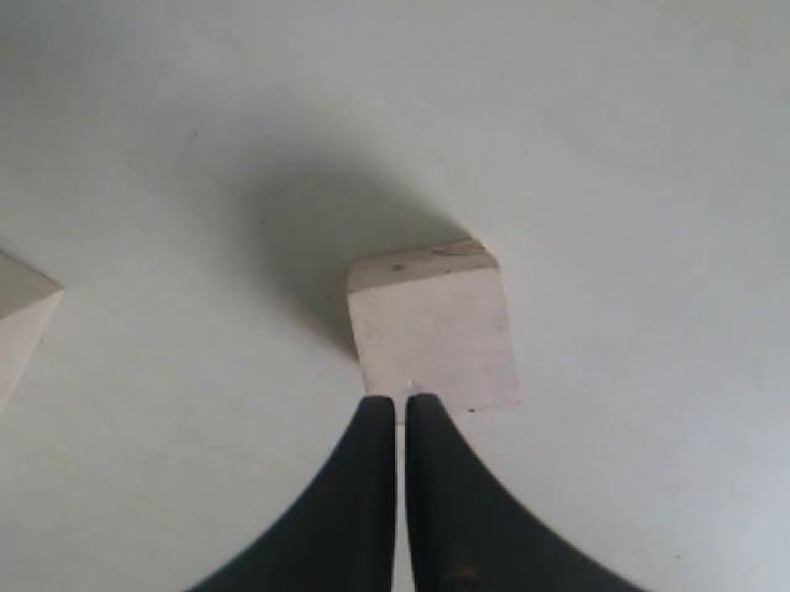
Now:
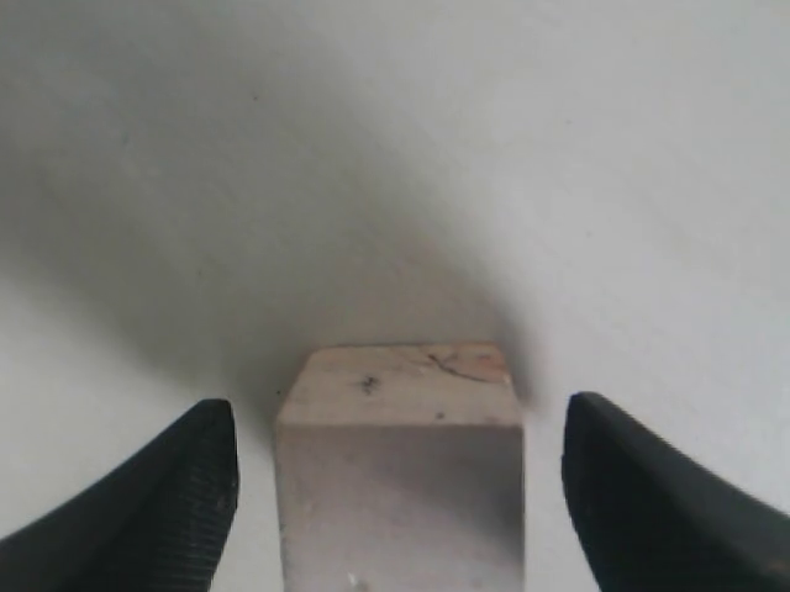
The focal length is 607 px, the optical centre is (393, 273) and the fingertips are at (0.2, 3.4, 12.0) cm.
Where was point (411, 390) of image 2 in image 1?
[426, 265]
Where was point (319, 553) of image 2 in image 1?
[386, 367]
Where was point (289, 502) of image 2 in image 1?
[362, 338]
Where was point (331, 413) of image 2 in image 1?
[378, 282]
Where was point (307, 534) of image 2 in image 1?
[377, 355]
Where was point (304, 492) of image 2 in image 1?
[371, 330]
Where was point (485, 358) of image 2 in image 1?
[469, 245]
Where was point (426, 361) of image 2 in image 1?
[431, 254]
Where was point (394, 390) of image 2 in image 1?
[415, 267]
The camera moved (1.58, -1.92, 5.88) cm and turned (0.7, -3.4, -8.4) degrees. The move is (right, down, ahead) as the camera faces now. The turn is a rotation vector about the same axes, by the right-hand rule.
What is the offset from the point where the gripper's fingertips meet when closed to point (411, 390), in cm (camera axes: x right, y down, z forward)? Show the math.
In image 1: (426, 265)
Lens distortion: small
Without the rotation = (426, 265) rotated by (-0.7, 3.4, 8.4) degrees = (462, 280)
Disparity in y = 280 - 390 = -110 px
Pixels from centre = 280 - 273 = 7 px
Depth = (focal length * move down - pixels from centre * move ahead) / disparity = (607 * (-1.92) - 7 * 5.88) / (-110) = (-1165.44 - 41.16) / (-110) = -1206.6 / (-110) = 11.0 cm
Right of the camera = (x - centre x) * depth / focal length = (411 - 393) * 11.0 / 607 = 0.3 cm
Down from the camera = (y - centre y) * depth / focal length = (390 - 273) * 11.0 / 607 = 2.1 cm
Offset = (right, down, depth) - fingertips = (0.3, 2.1, 11.0) - (0.2, 3.4, 12.0) = (0.1, -1.3, -1.0) cm
If I closed now, would that point be between the fingertips? maybe
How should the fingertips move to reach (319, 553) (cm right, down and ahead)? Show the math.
In image 1: (386, 367)
Lens distortion: small
Without the rotation = (386, 367) rotated by (-0.7, 3.4, 8.4) degrees = (408, 375)
Disparity in y = 375 - 553 = -178 px
Pixels from centre = 375 - 273 = 102 px
Depth = (focal length * move down - pixels from centre * move ahead) / disparity = (607 * (-1.92) - 102 * 5.88) / (-178) = (-1165.44 - 599.76) / (-178) = -1765.2 / (-178) = 9.9 cm
Right of the camera = (x - centre x) * depth / focal length = (319 - 393) * 9.9 / 607 = -1.2 cm
Down from the camera = (y - centre y) * depth / focal length = (553 - 273) * 9.9 / 607 = 4.6 cm
Offset = (right, down, depth) - fingertips = (-1.2, 4.6, 9.9) - (0.2, 3.4, 12.0) = (-1.4, 1.2, -2.1) cm
If I closed now, would that point be between the fingertips? yes
